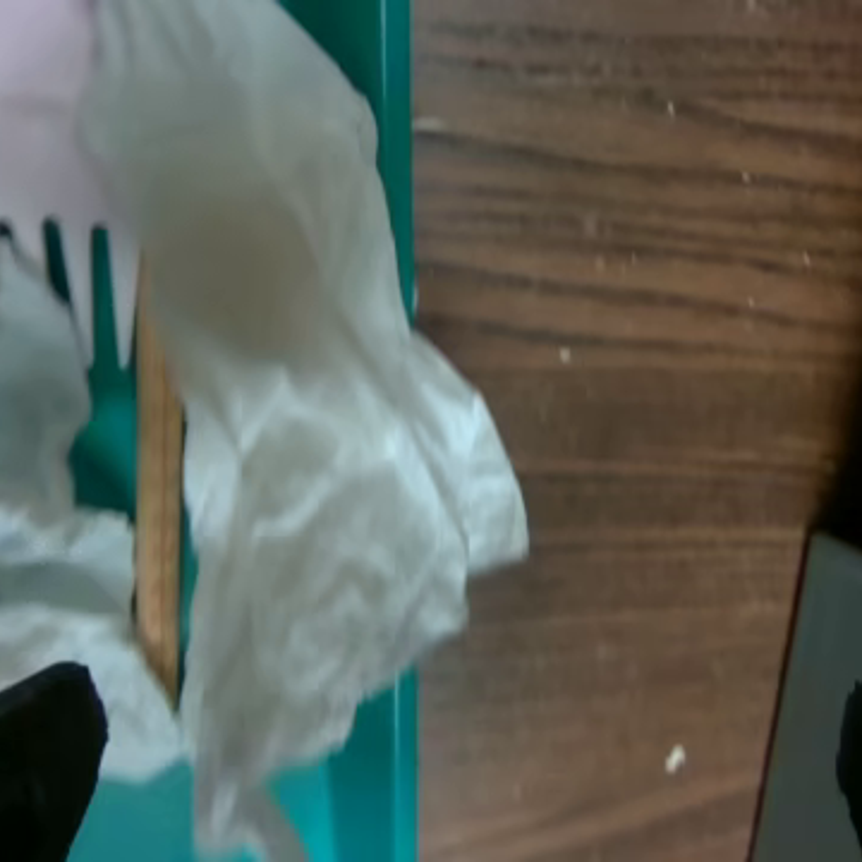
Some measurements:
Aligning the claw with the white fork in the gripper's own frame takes 61 mm to the left and 64 mm up.
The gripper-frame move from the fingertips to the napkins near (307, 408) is 22 mm to the left, 28 mm up and 28 mm forward.
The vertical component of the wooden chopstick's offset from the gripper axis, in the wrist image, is 3 mm up.
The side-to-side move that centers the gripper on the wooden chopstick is 53 mm to the left.
